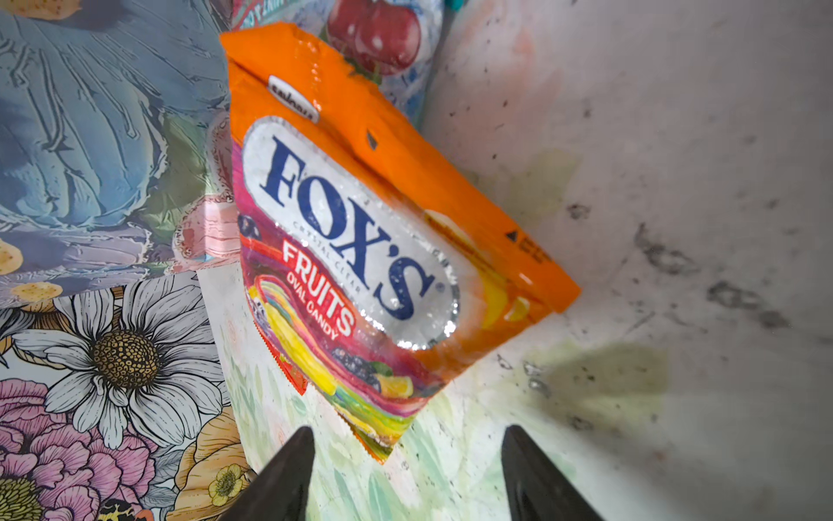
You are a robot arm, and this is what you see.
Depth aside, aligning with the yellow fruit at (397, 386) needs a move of 0.5 centimeters to the left and 0.9 centimeters up.
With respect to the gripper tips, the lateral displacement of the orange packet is 0.5 centimeters to the left.
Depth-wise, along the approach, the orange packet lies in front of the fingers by 1.3 centimeters.
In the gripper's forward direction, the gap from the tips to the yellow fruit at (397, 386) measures 1.2 centimeters.
